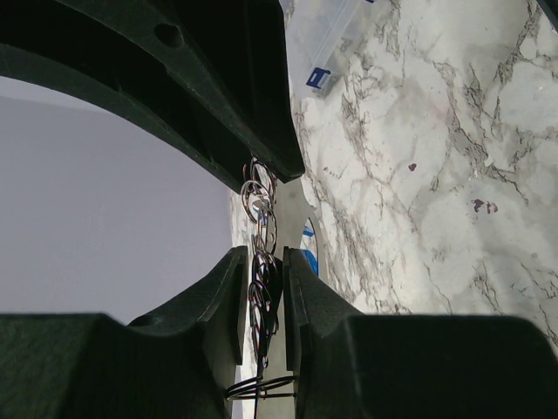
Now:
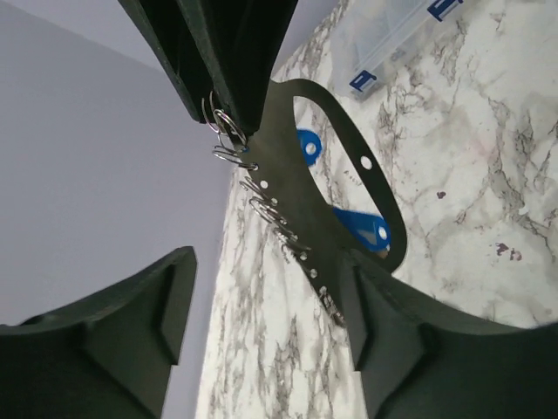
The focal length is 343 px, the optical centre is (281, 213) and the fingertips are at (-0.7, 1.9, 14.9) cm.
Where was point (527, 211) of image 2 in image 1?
[492, 161]
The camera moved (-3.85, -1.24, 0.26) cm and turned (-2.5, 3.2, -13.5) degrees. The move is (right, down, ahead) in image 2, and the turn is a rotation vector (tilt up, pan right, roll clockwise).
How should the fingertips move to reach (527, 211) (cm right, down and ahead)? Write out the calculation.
Same point in image 1: (492, 161)
Lens distortion: small
Corrected for the turn = (492, 161) rotated by (2.5, -3.2, 13.5) degrees = (475, 195)
Disparity in x = 475 - 527 = -52 px
Pixels from centre = 475 - 281 = 194 px
Depth = (focal length · move right - pixels from centre · move ahead) / disparity = (343 · (-3.85) - 194 · 0.26) / (-52) = (-1320.55 - 50.44) / (-52) = -1370.99 / (-52) = 26.4 cm
Right of the camera ≈ 19.2 cm
Down from the camera ≈ -0.2 cm
From the fingertips = (right, down, depth) - fingertips = (19.2, -0.2, 26.4) - (-0.7, 1.9, 14.9) = (19.9, -2.1, 11.5) cm
Would the fingertips close on that exact spot? no
